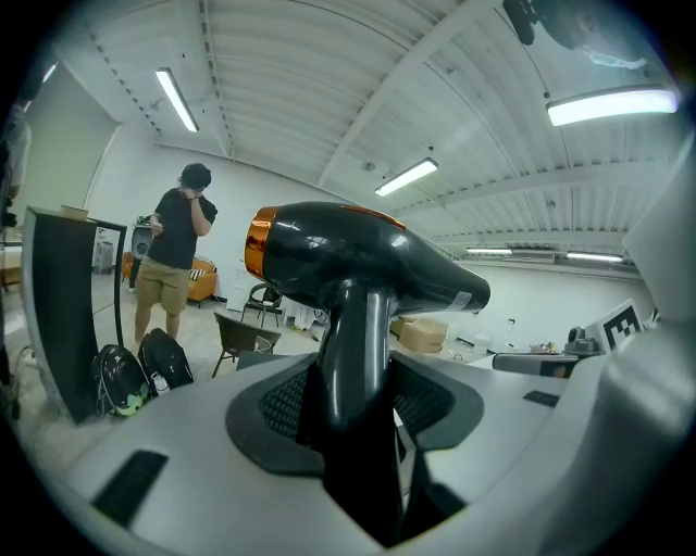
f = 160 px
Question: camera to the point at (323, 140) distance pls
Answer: Roughly 1867 millimeters.

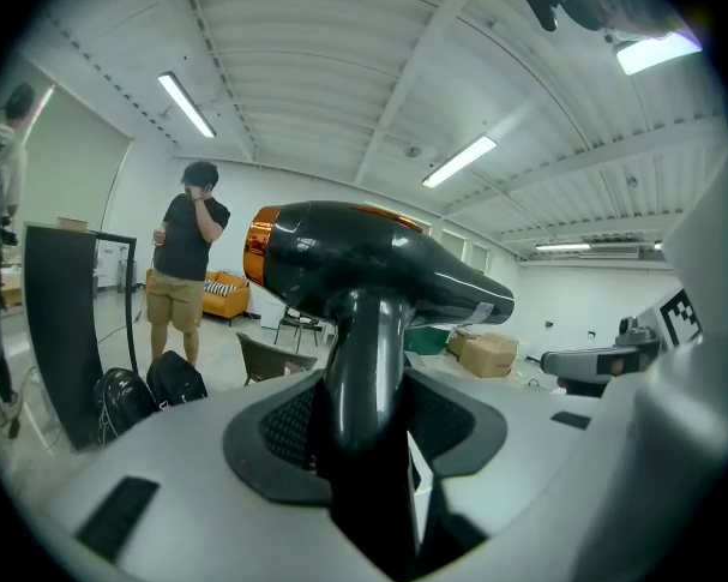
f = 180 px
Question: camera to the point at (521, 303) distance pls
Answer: Roughly 4013 millimeters.

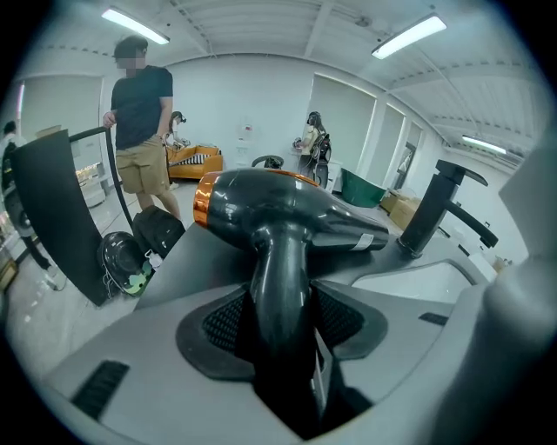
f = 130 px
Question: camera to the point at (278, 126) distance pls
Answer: Roughly 2177 millimeters.

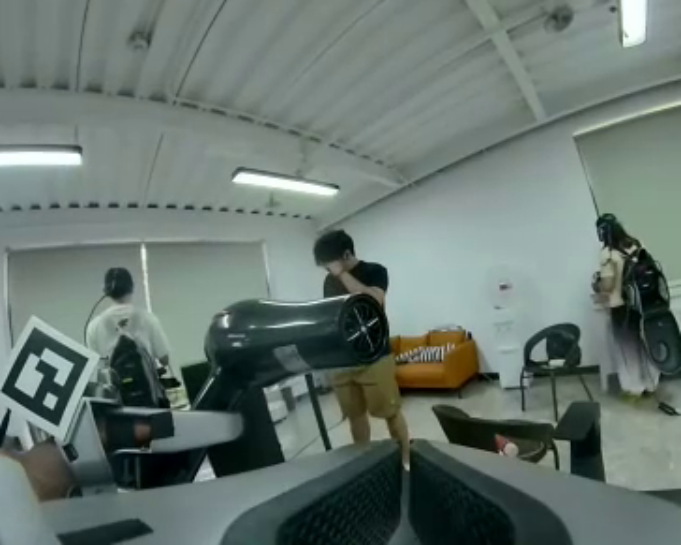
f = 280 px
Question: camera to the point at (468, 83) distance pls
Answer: Roughly 1964 millimeters.

